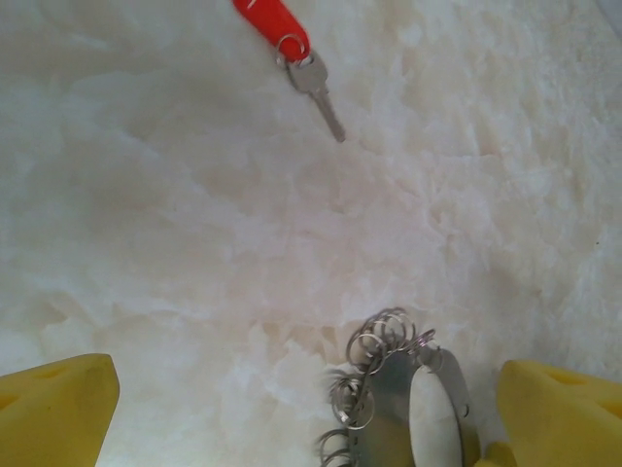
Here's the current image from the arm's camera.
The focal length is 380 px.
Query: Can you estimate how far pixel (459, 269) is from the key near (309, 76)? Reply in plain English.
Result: The key near (309, 76) and pixel (459, 269) sit about 17.2 centimetres from each other.
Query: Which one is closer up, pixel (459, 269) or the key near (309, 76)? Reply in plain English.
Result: Comparing pixel (459, 269) with the key near (309, 76), the nearer to the camera is the key near (309, 76).
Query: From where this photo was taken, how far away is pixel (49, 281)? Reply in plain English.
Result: Pixel (49, 281) lies at roughly 14.3 centimetres from the camera.
